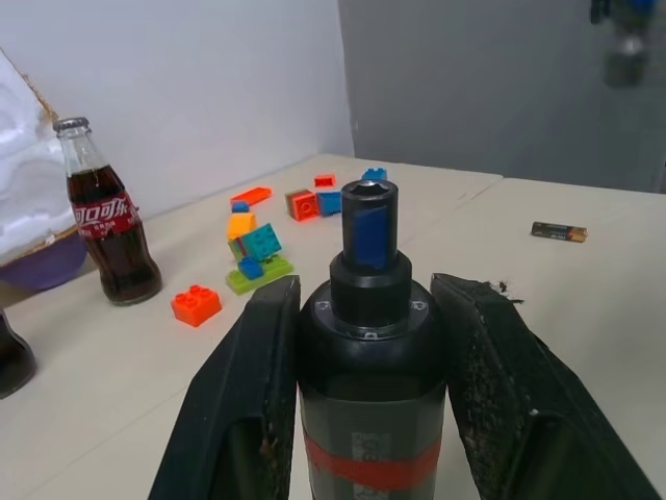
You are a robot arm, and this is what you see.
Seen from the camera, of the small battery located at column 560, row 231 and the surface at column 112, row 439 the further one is the small battery located at column 560, row 231.
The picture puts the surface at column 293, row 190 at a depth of 71 centimetres.
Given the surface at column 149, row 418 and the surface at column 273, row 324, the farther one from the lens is the surface at column 149, row 418.
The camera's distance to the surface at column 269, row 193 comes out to 69 centimetres.
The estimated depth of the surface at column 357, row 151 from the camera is 94 centimetres.
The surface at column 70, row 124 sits 37 centimetres from the camera.
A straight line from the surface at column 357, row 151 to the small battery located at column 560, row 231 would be 60 centimetres long.
